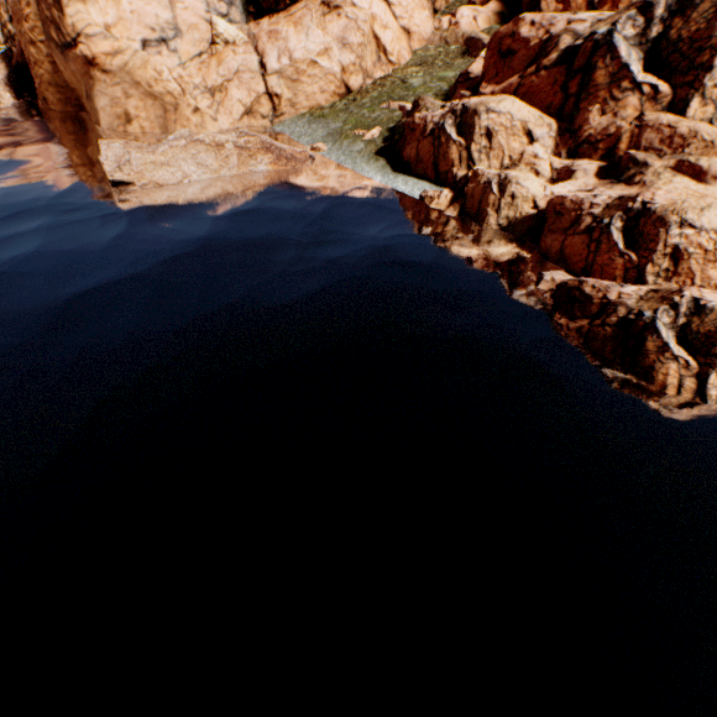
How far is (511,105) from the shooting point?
2174cm

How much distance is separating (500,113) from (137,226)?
19.4m

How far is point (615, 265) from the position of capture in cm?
1544

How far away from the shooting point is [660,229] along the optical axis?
47.4ft

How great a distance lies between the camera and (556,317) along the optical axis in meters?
14.3

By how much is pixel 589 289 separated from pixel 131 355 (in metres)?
15.1

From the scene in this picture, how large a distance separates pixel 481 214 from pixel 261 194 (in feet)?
39.8

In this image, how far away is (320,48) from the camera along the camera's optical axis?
114 feet

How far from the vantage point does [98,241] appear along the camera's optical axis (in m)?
17.4

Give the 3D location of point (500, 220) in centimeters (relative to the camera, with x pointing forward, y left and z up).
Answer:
(1990, -700, 684)

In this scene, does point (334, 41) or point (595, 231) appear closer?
point (595, 231)

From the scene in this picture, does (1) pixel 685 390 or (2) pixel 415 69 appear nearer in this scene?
(1) pixel 685 390

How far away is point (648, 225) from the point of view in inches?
583

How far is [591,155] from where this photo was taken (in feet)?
67.0

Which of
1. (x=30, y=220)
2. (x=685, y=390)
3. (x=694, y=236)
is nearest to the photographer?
(x=685, y=390)

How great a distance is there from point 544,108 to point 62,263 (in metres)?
24.9

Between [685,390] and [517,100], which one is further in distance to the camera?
[517,100]

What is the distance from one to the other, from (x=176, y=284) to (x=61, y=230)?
8.03m

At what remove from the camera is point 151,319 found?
43.4 ft

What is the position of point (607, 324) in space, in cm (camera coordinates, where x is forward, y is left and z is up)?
(1290, -801, 110)

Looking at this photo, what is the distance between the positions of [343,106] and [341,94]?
8.01 ft

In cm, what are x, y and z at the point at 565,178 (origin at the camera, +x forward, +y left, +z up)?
(2015, -1032, 899)

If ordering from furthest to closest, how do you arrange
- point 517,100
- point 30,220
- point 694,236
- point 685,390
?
point 517,100 > point 30,220 > point 694,236 > point 685,390
